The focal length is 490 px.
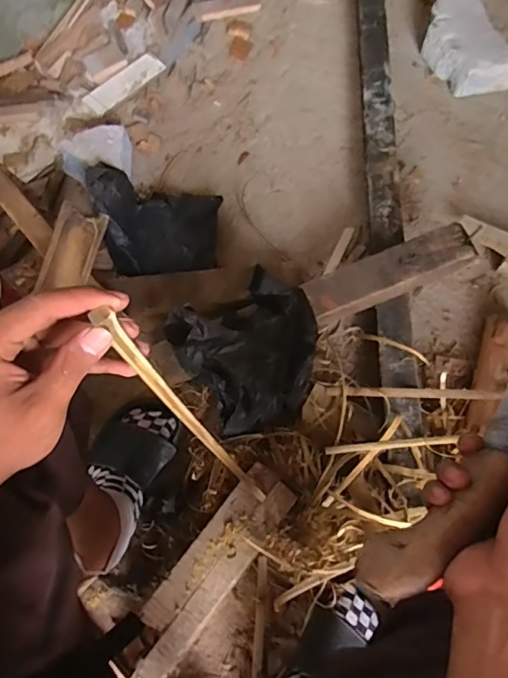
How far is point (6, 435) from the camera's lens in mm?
269

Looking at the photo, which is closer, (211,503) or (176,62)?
(211,503)

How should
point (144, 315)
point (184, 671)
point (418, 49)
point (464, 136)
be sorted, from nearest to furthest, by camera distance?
point (184, 671) → point (144, 315) → point (464, 136) → point (418, 49)

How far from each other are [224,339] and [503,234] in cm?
51.8

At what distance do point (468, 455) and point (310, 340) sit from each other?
0.34 meters

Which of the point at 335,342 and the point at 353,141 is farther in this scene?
the point at 353,141

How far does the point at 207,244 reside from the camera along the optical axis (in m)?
0.85

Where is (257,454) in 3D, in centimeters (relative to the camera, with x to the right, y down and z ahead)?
(0.4, 17.2, 72.4)

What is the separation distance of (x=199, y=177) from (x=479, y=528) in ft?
2.65

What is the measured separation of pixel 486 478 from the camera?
33.3 cm

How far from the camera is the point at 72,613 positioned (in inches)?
16.62

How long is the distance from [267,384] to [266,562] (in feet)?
0.84

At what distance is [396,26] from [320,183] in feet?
1.41

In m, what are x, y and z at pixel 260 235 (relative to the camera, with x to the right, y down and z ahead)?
(0.011, -0.187, 0.897)

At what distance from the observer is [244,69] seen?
1042mm

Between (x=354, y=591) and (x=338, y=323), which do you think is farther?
(x=338, y=323)

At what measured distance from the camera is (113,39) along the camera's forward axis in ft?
3.44

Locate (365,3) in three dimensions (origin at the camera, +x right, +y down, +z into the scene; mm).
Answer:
(228, -685, 1043)

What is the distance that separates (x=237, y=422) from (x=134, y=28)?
88.8 cm

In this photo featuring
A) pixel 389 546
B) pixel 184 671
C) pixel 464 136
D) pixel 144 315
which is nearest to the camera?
pixel 389 546

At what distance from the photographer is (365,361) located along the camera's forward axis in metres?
0.79

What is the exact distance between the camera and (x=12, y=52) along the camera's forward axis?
1015 mm

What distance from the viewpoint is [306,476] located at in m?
0.71
